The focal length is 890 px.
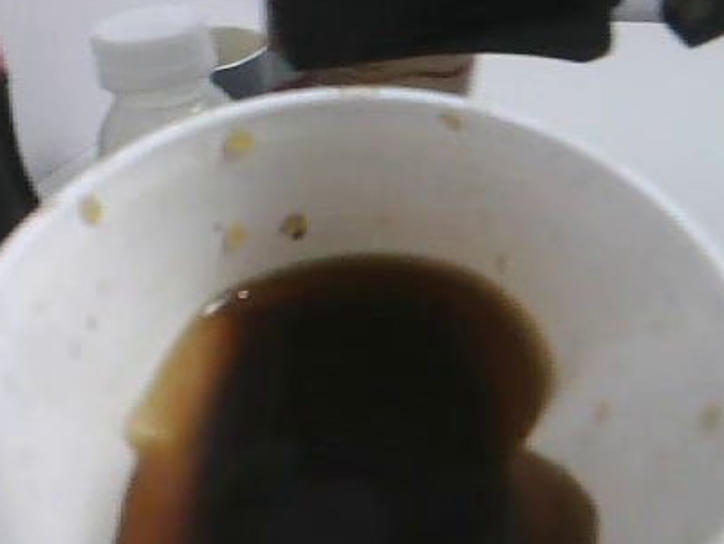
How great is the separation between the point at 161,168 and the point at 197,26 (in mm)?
211

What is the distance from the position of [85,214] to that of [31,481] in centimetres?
2.5

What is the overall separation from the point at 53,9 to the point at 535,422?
19.08 inches

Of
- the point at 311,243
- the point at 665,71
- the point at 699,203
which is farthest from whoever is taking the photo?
the point at 665,71

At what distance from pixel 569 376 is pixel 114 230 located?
5.1 centimetres

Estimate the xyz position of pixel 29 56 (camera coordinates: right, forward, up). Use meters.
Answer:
(-0.193, 0.500, 0.125)

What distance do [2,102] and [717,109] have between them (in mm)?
398

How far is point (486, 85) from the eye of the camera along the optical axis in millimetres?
583

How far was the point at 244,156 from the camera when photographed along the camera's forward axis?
9.7 centimetres

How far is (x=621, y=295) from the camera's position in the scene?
90 mm

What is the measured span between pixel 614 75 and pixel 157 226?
0.540 meters

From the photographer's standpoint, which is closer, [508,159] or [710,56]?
[508,159]

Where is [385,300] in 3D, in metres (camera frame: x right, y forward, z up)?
(0.003, 0.110, -0.004)

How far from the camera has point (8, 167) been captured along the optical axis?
375 millimetres

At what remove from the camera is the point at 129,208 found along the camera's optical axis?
0.296ft

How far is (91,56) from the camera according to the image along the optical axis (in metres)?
0.547

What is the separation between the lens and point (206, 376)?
4.17 inches

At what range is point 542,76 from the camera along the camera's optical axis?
1.938 feet

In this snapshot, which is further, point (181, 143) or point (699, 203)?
point (699, 203)

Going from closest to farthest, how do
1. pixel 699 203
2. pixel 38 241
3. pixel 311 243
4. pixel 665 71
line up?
pixel 38 241 < pixel 311 243 < pixel 699 203 < pixel 665 71

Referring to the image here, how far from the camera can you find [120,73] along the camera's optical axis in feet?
0.922

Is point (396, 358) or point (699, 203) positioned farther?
point (699, 203)

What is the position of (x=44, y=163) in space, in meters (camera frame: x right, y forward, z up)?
(-0.193, 0.528, 0.066)
